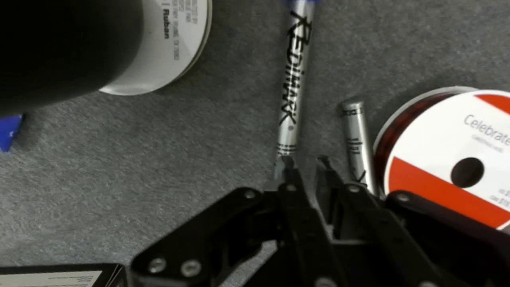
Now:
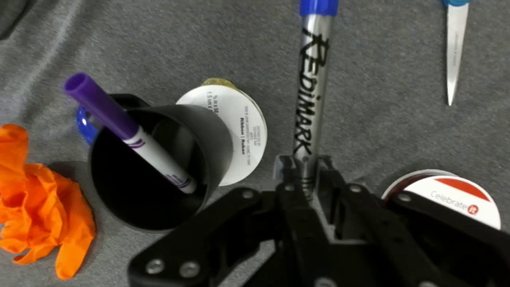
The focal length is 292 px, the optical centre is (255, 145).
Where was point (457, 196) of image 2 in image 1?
[501, 124]
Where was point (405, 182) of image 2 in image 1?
[422, 104]
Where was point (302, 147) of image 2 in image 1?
moved
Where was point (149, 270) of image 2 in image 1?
on the gripper
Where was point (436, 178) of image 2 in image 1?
[475, 94]
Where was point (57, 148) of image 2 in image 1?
out of view
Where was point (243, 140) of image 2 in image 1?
[166, 11]
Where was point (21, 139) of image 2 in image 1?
out of view
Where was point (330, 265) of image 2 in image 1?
on the gripper
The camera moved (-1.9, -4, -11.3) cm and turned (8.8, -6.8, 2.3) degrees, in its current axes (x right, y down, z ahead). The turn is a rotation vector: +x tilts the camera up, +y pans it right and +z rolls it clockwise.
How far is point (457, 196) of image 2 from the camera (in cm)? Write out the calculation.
In image 1: (501, 124)
Lens distortion: small
Without the rotation = (501, 124) rotated by (-8.8, 6.8, -2.3) degrees = (566, 157)
Shift in x = 566 - 457 = 109 px
Pixels from centre = 566 - 255 = 311 px
Depth = (focal length * move right - pixels from centre * move ahead) / shift = (292 * (-1.9) - 311 * (-11.3)) / 109 = (-554.8 - (-3514.3)) / 109 = 2959.5 / 109 = 27.2 cm
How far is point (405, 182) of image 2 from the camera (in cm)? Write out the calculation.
In image 1: (422, 104)
Lens distortion: small
Without the rotation = (422, 104) rotated by (-8.8, 6.8, -2.3) degrees = (468, 140)
Shift in x = 468 - 405 = 63 px
Pixels from centre = 468 - 255 = 213 px
Depth = (focal length * move right - pixels from centre * move ahead) / shift = (292 * (-1.9) - 213 * (-11.3)) / 63 = (-554.8 - (-2406.9)) / 63 = 1852.1 / 63 = 29.4 cm
